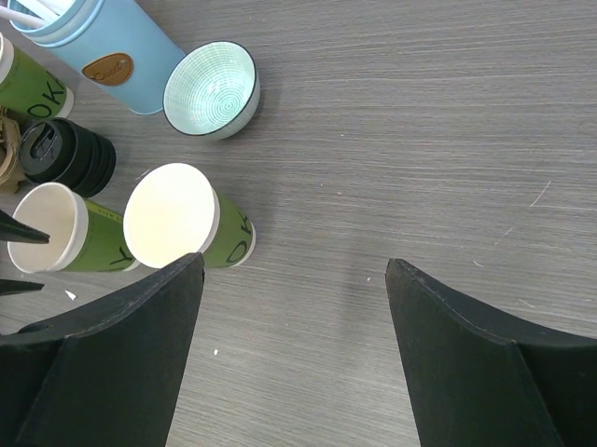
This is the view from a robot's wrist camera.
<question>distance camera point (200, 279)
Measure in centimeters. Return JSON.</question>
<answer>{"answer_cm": 14.7}</answer>
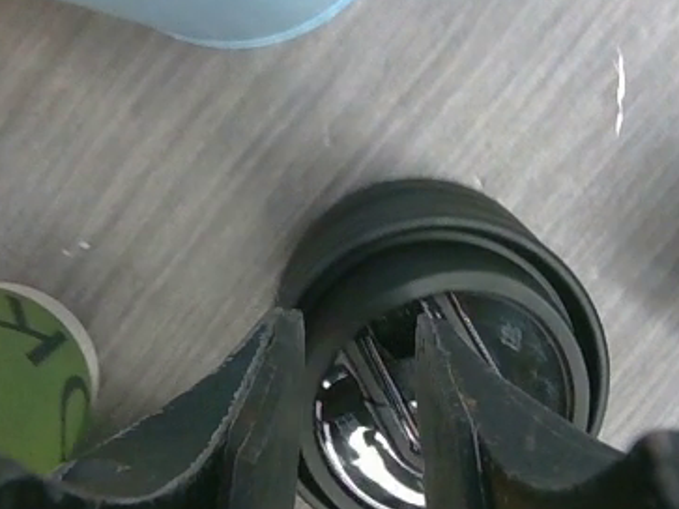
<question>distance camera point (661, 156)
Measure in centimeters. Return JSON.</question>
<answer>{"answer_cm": 22.7}</answer>
